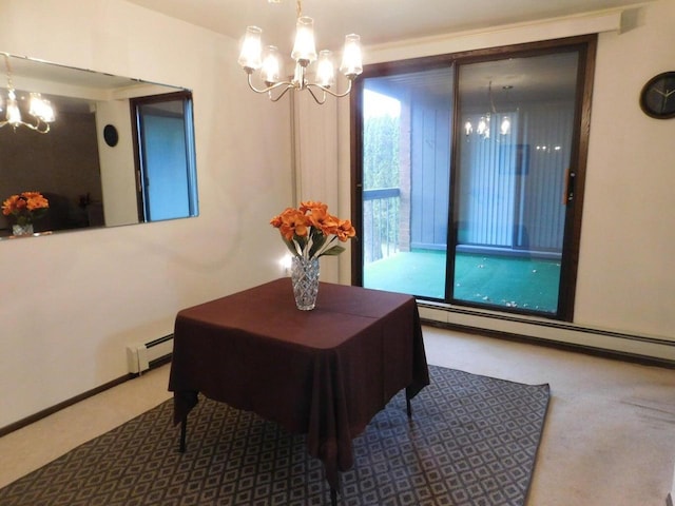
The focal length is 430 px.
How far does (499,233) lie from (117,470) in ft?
10.9

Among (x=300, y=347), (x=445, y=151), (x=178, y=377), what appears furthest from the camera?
(x=445, y=151)

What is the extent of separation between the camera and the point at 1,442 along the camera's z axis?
7.44 feet

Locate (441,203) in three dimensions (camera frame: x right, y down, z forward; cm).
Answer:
(102, -48, 416)

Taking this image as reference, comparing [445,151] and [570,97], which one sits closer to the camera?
[570,97]

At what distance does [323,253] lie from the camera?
2100 mm

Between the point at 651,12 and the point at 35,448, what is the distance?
15.1ft

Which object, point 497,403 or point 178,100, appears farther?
point 178,100

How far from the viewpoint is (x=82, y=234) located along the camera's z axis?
2621 mm

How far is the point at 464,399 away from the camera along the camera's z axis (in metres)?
2.64

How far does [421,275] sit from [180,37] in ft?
10.4

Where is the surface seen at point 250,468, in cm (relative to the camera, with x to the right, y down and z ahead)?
(-41, 103, 203)

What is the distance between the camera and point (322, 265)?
436cm

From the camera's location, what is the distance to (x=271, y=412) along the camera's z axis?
1783 mm

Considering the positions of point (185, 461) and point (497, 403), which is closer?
point (185, 461)

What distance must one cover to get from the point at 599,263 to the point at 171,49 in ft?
11.7

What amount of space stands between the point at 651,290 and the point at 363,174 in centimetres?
255

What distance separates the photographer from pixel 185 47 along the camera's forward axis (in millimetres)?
3184

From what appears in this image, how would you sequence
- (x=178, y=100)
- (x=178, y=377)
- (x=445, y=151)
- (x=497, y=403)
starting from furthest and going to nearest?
1. (x=445, y=151)
2. (x=178, y=100)
3. (x=497, y=403)
4. (x=178, y=377)

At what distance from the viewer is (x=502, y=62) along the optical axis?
3.46 m

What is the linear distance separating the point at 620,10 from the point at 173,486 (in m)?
3.94

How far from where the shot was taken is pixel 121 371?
2930 millimetres

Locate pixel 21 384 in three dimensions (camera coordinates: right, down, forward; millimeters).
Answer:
(-1777, 739, 2395)
